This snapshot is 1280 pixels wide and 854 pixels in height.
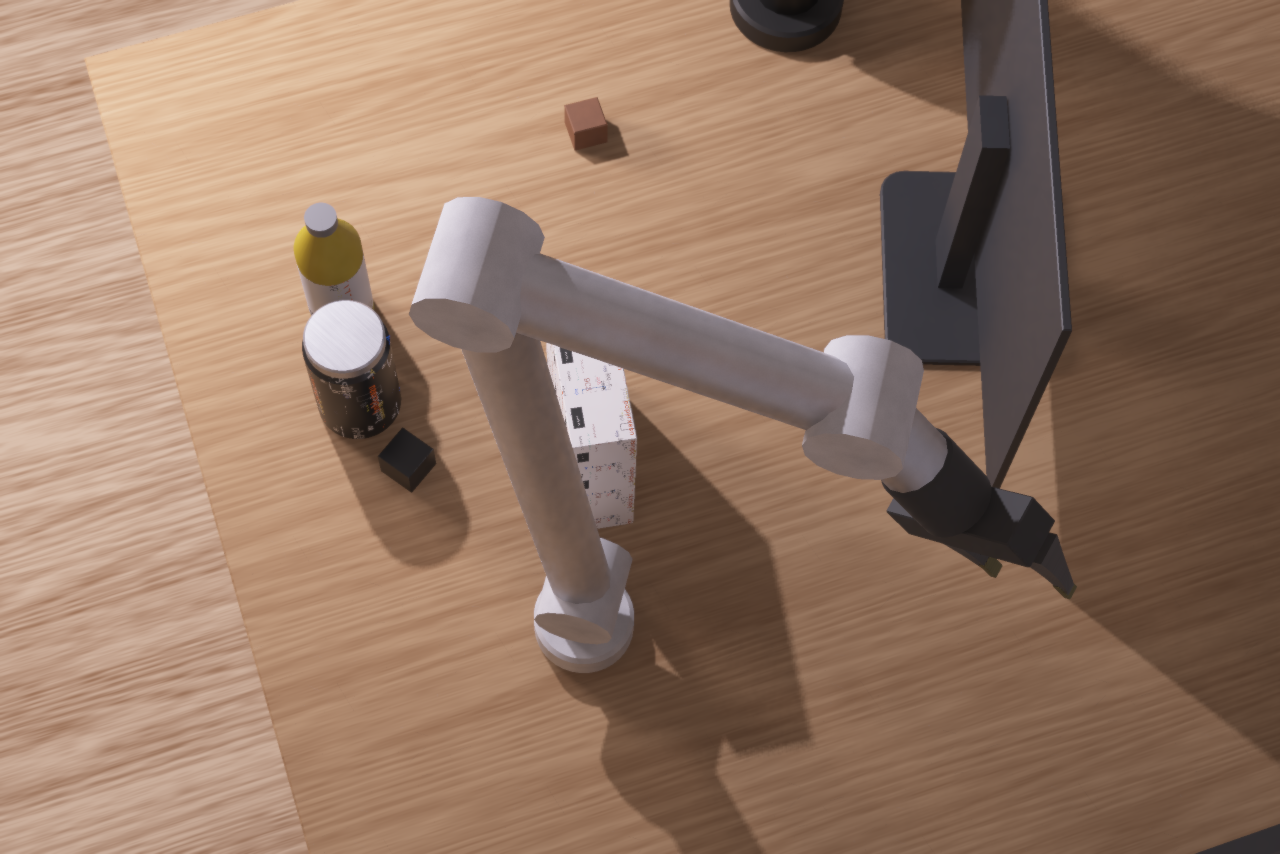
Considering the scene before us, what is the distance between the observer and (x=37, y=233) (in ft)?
10.618

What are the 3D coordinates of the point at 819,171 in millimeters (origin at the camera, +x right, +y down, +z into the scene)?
(187, -266, 2220)

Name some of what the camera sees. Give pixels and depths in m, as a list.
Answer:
- bottle (330,260): 1.999 m
- cube (586,123): 2.196 m

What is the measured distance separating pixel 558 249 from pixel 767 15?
34.4 cm

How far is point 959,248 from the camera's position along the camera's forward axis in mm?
2080

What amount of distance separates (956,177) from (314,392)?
649 millimetres

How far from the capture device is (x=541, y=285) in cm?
139.0

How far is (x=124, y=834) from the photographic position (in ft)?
9.408

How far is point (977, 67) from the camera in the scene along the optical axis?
2104 mm

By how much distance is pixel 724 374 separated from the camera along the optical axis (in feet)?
4.702

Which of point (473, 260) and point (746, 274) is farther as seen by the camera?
point (746, 274)

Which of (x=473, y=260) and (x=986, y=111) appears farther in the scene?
(x=986, y=111)

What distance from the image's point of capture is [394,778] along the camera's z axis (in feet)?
6.398

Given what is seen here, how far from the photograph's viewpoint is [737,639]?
6.596 feet

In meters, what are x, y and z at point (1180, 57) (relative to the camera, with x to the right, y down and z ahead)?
(0.580, -0.396, 2.286)

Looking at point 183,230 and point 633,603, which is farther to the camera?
point 183,230

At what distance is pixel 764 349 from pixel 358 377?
2.054ft

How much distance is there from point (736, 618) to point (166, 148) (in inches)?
30.52
